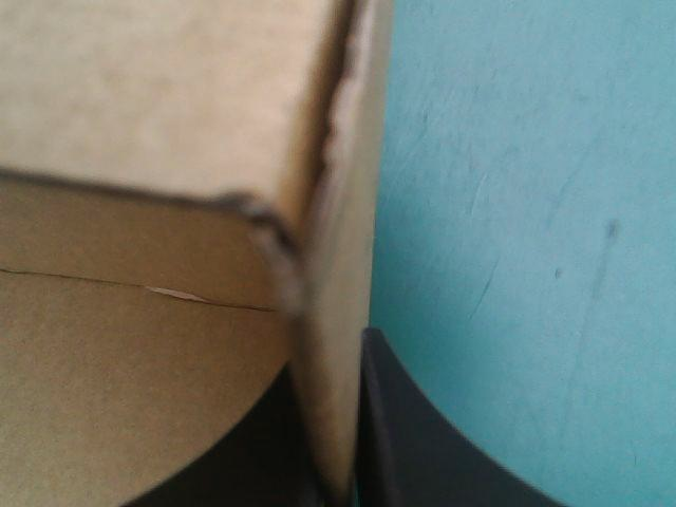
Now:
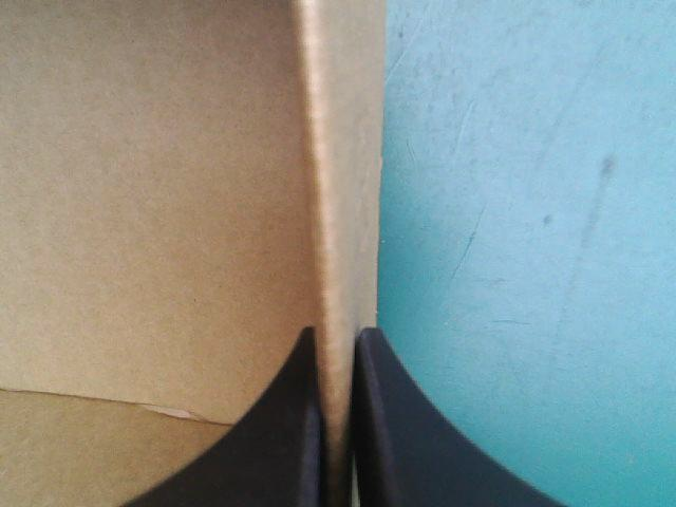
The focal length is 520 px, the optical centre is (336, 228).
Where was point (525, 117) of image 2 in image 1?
[535, 184]
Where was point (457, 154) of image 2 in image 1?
[475, 214]
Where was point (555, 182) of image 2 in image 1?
[563, 241]
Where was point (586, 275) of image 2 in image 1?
[594, 327]
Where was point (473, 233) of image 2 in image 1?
[489, 284]
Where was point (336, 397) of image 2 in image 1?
moved
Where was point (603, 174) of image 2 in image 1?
[607, 236]
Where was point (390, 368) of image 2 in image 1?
on the gripper
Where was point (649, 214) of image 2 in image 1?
[651, 274]
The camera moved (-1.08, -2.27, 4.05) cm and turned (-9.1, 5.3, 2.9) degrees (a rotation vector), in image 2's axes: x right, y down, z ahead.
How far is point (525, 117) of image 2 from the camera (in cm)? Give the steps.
In image 1: (535, 184)
Lens distortion: small
With the camera's turn undone = (535, 184) rotated by (9.1, -5.3, -2.9) degrees = (482, 93)
Disparity in x = 482 - 525 = -43 px
Pixels from centre = 482 - 336 = 146 px
Depth = (focal length * move right - pixels from centre * move ahead) / disparity = (520 * (-1.08) - 146 * 4.05) / (-43) = (-561.6 - 591.3) / (-43) = -1152.9 / (-43) = 26.8 cm
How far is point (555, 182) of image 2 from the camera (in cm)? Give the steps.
In image 1: (563, 241)
Lens distortion: small
With the camera's turn undone = (563, 241) rotated by (9.1, -5.3, -2.9) degrees = (508, 149)
Disparity in x = 508 - 555 = -47 px
Pixels from centre = 508 - 336 = 172 px
Depth = (focal length * move right - pixels from centre * move ahead) / disparity = (520 * (-1.08) - 172 * 4.05) / (-47) = (-561.6 - 696.6) / (-47) = -1258.2 / (-47) = 26.8 cm
